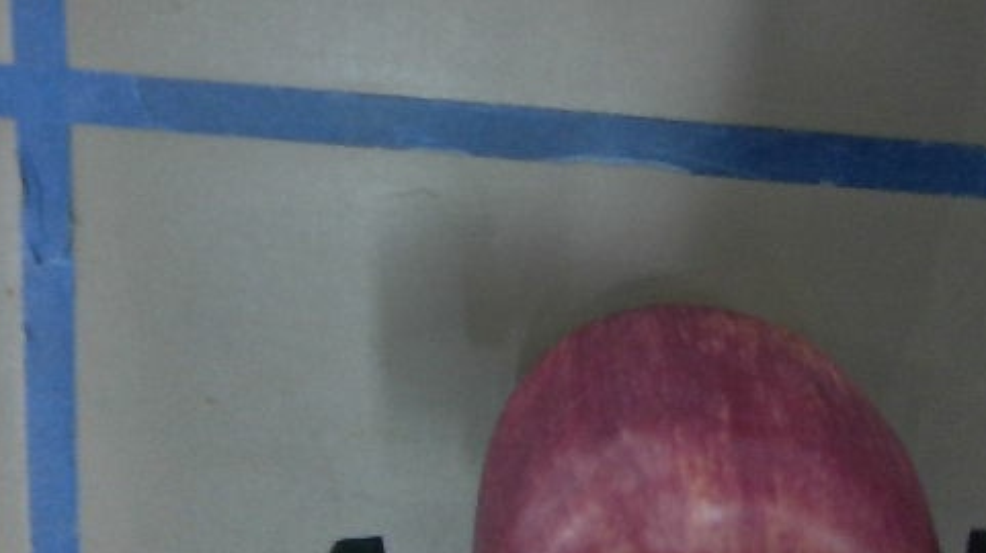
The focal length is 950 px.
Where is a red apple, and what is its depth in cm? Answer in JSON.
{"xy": [706, 523], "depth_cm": 12.5}
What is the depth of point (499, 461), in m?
0.158
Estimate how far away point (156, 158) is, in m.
0.176
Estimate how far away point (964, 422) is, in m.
0.188
